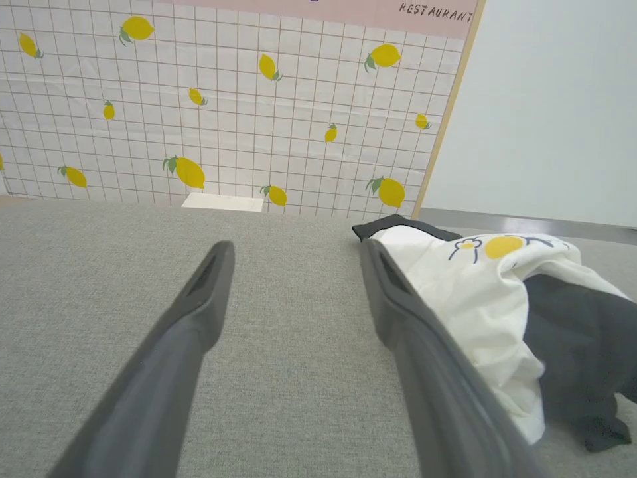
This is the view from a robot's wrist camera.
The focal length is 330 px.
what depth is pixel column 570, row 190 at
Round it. Estimated at 124 centimetres.
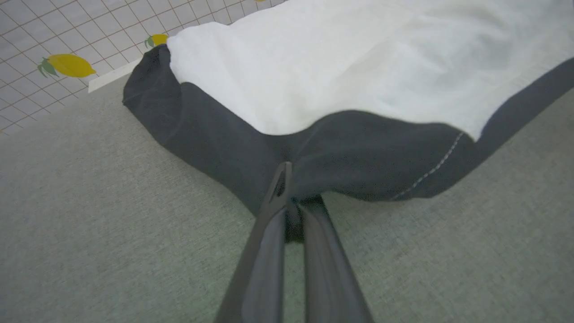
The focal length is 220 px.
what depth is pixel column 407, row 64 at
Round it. Estimated at 13 centimetres.
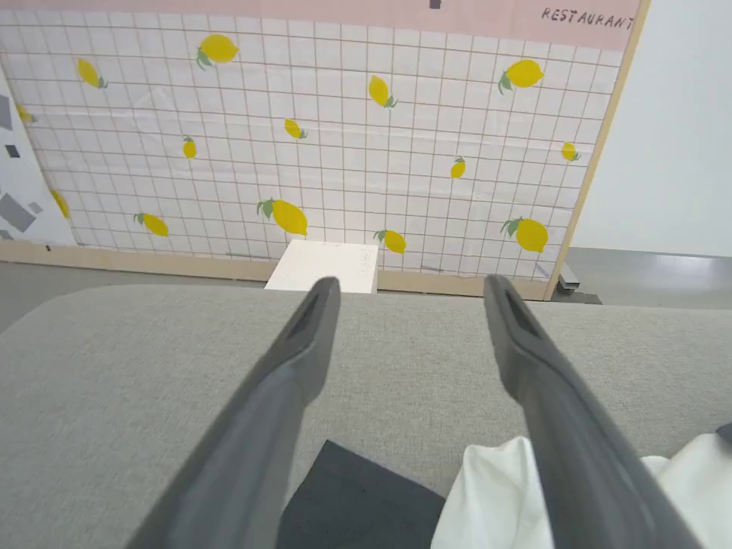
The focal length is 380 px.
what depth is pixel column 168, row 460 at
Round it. Estimated at 26 centimetres.
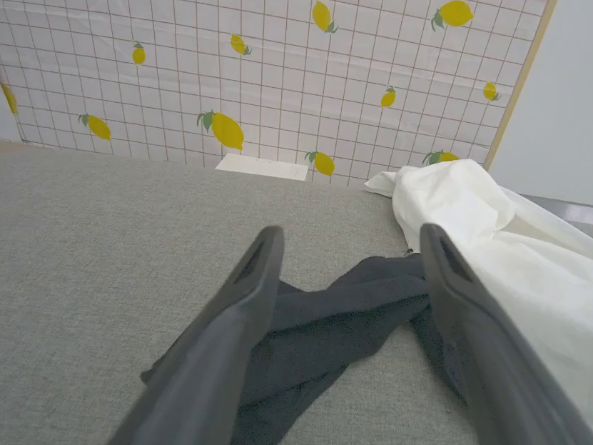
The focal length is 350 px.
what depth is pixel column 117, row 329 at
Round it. Estimated at 23 centimetres.
